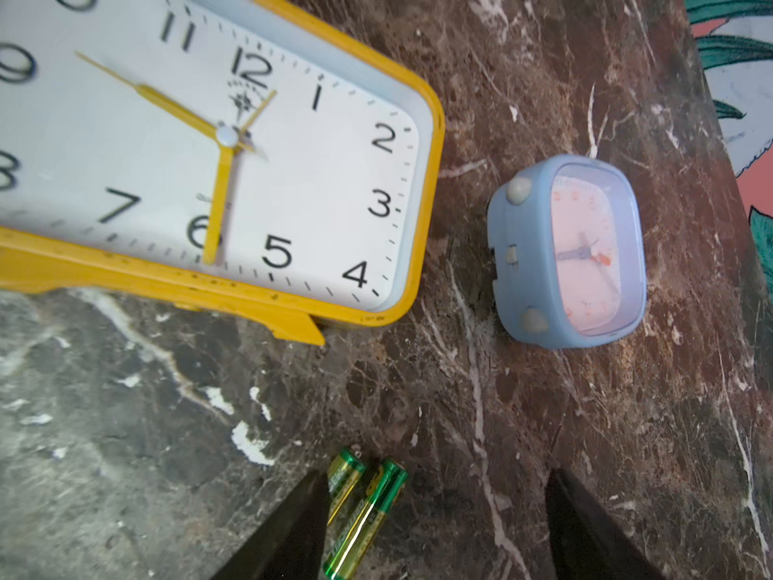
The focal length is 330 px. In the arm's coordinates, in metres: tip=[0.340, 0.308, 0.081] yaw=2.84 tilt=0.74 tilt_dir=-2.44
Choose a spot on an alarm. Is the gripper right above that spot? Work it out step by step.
Alarm: at (176, 150)
Going straight down, the gripper lands at: (374, 430)
Gap right in the picture ≈ -0.078 m
Gap up in the picture ≈ 0.095 m
Picture right, in the arm's axes = (cos(yaw), sin(yaw)) = (cos(2.84), sin(2.84)) = (-0.955, 0.297)
Picture up, in the arm's axes = (-sin(yaw), cos(yaw)) = (-0.297, -0.955)
Move = gap right × picture right + gap up × picture up = -0.078 × (-0.955, 0.297) + 0.095 × (-0.297, -0.955) = (0.046, -0.114) m
Goal = tip + move = (0.340, 0.308) + (0.046, -0.114) = (0.386, 0.194) m
Distance to move = √(0.046² + (-0.114)²) = 0.123 m
Lined up (within 0.02 m)? 0.123 ≥ 0.02, so no
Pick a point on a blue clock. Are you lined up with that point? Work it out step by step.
Blue clock: at (567, 251)
Going straight down, the gripper lands at: (374, 430)
Gap right in the picture ≈ 0.084 m
Gap up in the picture ≈ 0.083 m
Picture right, in the arm's axes = (cos(yaw), sin(yaw)) = (cos(2.84), sin(2.84)) = (-0.955, 0.297)
Picture up, in the arm's axes = (-sin(yaw), cos(yaw)) = (-0.297, -0.955)
Move = gap right × picture right + gap up × picture up = 0.084 × (-0.955, 0.297) + 0.083 × (-0.297, -0.955) = (-0.105, -0.054) m
Goal = tip + move = (0.340, 0.308) + (-0.105, -0.054) = (0.235, 0.254) m
Distance to move = √((-0.105)² + (-0.054)²) = 0.118 m
Lined up (within 0.02 m)? 0.118 ≥ 0.02, so no
